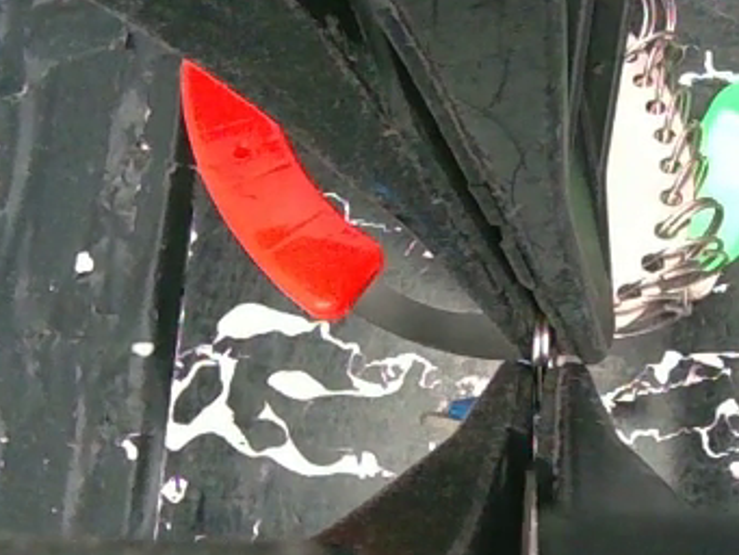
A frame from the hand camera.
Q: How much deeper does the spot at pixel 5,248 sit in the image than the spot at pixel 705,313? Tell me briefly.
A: Roughly 8.2 centimetres farther from the camera.
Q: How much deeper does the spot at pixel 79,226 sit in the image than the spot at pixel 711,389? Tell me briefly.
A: Roughly 7.5 centimetres farther from the camera.
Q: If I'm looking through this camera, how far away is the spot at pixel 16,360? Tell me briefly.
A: Depth: 28.2 centimetres.
